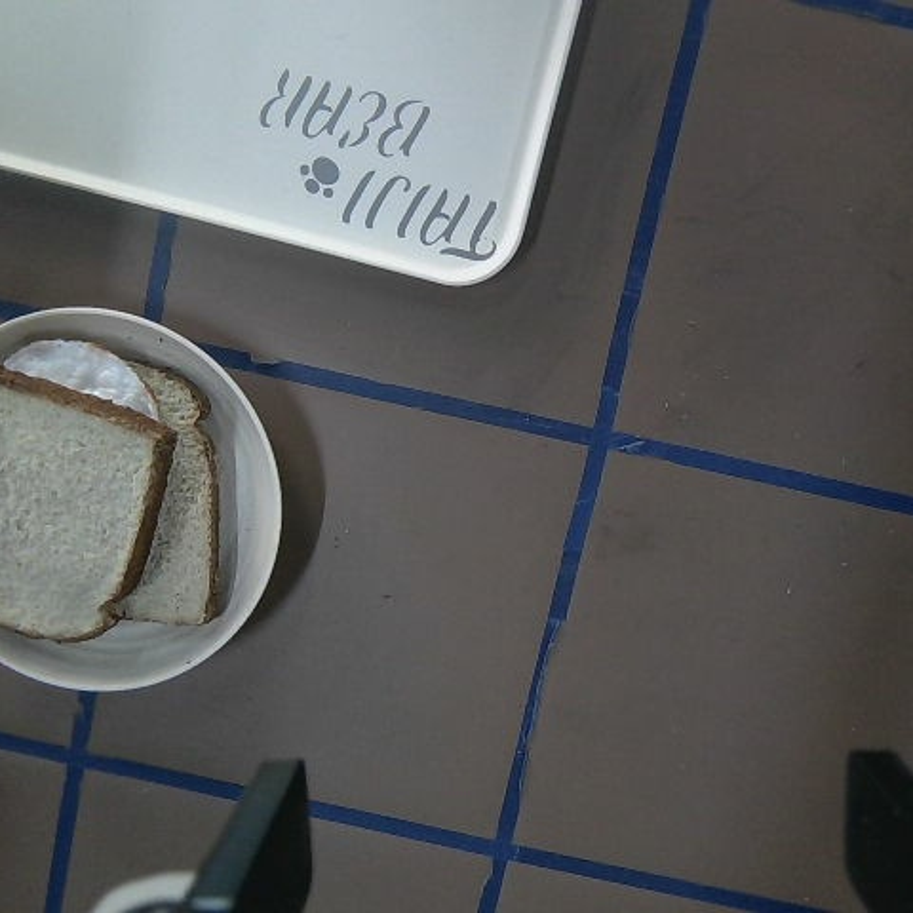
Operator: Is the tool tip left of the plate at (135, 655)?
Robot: No
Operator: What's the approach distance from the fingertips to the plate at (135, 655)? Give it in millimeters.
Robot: 311
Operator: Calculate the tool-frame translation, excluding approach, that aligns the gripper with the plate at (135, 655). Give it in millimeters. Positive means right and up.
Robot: -213, -85
